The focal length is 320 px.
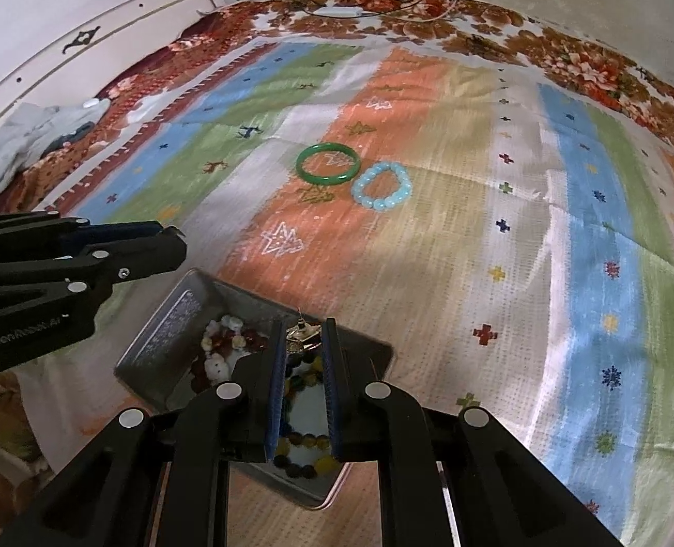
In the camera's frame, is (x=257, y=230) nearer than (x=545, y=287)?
No

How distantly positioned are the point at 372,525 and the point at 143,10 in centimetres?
131.6

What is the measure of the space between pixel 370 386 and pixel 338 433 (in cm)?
1.6

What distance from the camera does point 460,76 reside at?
46.9 cm

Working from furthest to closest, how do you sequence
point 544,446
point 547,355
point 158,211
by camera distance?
point 158,211 > point 547,355 > point 544,446

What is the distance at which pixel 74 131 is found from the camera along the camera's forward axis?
46.0 centimetres

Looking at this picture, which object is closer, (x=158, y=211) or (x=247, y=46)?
(x=158, y=211)

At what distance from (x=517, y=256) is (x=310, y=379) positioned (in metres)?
0.208

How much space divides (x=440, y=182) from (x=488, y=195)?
5.5 centimetres

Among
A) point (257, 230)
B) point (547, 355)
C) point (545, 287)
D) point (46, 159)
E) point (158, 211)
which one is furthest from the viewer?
point (46, 159)

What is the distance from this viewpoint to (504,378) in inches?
7.80

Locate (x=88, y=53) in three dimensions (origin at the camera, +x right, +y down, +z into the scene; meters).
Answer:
(-0.722, -0.647, 0.545)

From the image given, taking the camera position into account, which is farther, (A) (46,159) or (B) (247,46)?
(B) (247,46)

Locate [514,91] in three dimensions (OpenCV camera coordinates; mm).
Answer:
(328, -318, 438)

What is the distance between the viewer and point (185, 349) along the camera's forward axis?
0.208 metres

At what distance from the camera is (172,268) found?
0.140 metres

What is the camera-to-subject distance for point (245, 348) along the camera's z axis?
0.222m

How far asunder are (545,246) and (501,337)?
112 mm

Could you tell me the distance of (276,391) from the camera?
8.2 cm

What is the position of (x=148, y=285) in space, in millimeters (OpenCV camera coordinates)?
(-173, 13, 257)

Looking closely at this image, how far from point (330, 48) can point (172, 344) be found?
671mm

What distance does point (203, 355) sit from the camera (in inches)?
8.65

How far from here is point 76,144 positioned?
1.448ft
